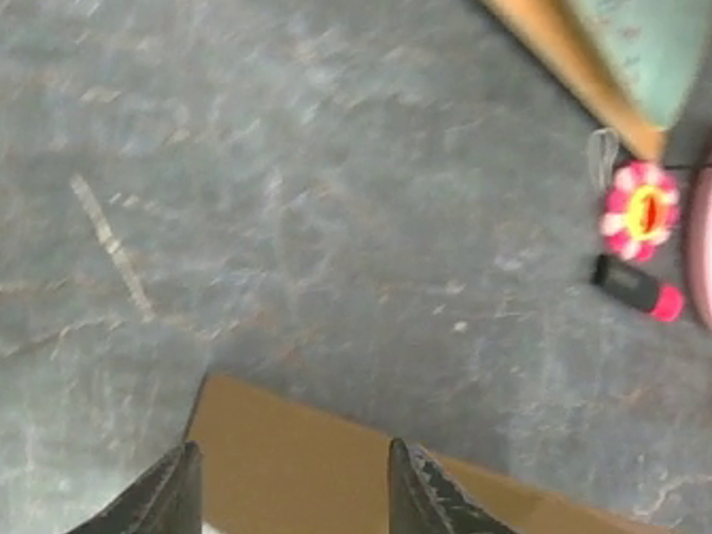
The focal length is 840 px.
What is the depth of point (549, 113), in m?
0.527
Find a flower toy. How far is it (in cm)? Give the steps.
Pixel: (638, 215)
Edge pixels: (627, 260), (655, 164)
Span in the image = sqrt((655 - 627)**2 + (260 - 164)**2) = 100 px
True span ~ 7.0 cm
Distance = focal length * true span / span in the image = 840 * 7.0 / 100 = 58.8 cm
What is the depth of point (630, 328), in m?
0.630
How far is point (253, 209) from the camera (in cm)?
38.7
